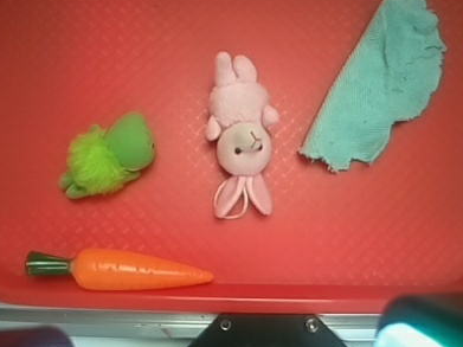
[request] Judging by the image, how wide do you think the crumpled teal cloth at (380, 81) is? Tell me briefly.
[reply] I'd say 68 millimetres.
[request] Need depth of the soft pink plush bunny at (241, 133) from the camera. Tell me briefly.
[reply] It's 251 millimetres away.
